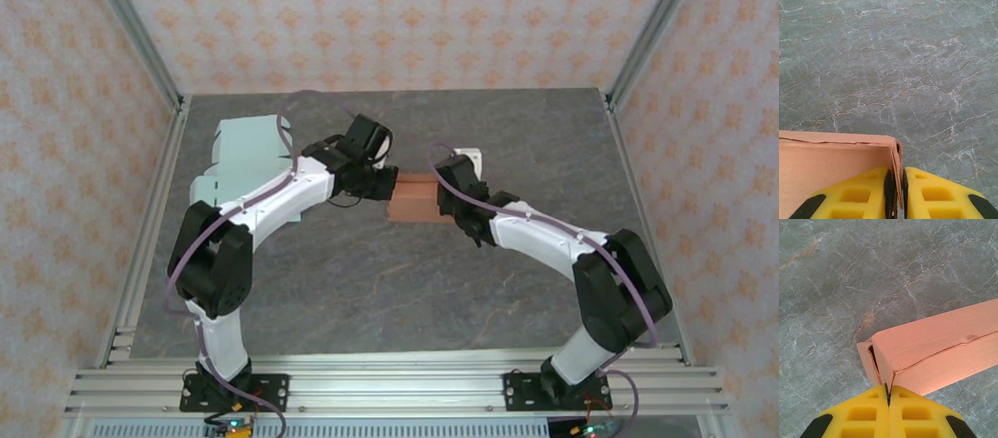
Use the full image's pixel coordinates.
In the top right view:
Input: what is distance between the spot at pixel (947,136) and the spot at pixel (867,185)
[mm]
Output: Approximately 152 millimeters
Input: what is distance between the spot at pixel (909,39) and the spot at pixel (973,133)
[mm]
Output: Approximately 155 millimeters
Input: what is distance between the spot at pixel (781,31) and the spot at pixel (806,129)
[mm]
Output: Approximately 160 millimeters
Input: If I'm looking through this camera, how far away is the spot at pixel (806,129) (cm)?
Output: Approximately 21.0 centimeters
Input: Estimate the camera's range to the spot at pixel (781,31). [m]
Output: Approximately 0.264 meters
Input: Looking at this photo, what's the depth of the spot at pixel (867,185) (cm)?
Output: Approximately 7.1 centimeters
